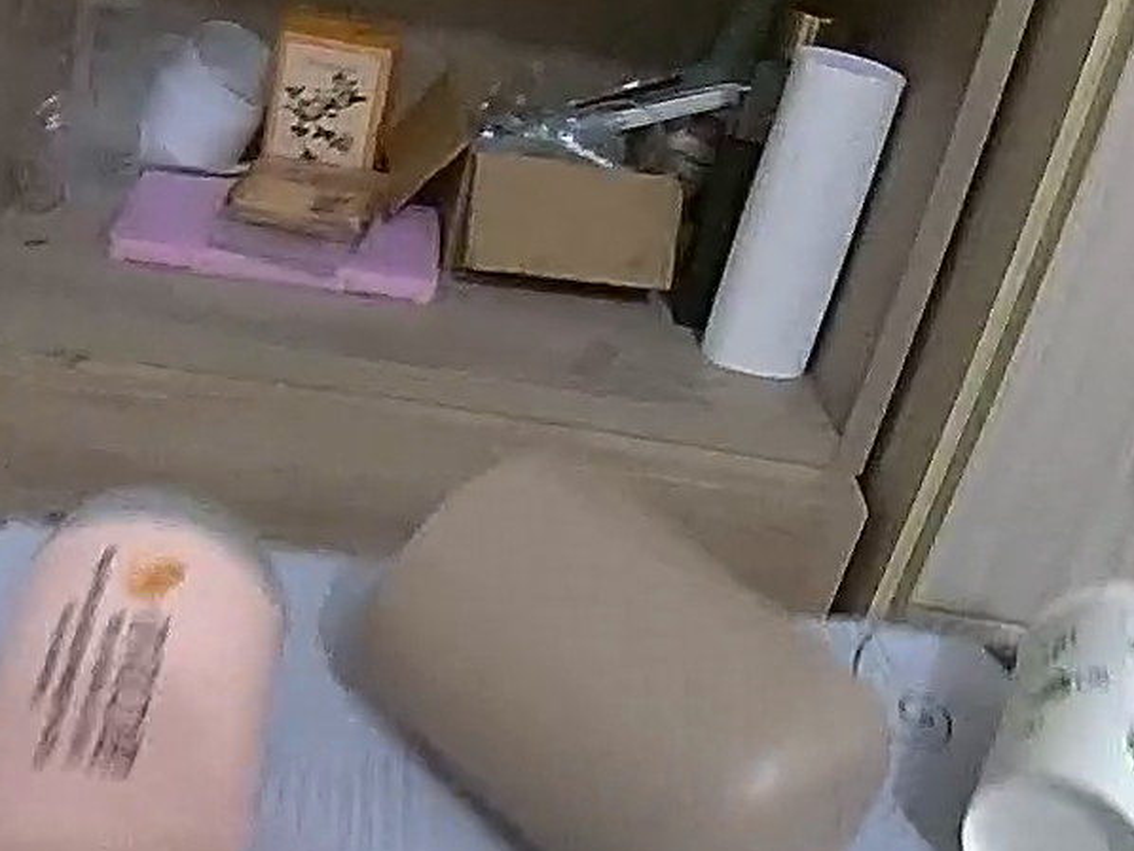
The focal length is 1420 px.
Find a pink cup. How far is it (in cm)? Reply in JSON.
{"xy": [107, 760], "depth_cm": 24.1}
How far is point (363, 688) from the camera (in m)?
0.360
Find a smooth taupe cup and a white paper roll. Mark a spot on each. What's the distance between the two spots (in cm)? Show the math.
Smooth taupe cup: pixel (628, 713), depth ≈ 28.6 cm
White paper roll: pixel (806, 211), depth ≈ 69.3 cm
Offset across the image ≈ 25.1 cm
Depth offset = 69.3 - 28.6 = 40.7 cm
Total distance = sqrt(offset across the image^2 + depth offset^2) = sqrt(25.1^2 + 40.7^2) = 47.8 cm
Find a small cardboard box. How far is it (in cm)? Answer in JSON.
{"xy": [571, 220], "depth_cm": 73.3}
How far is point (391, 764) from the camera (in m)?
0.341
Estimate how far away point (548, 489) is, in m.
0.316
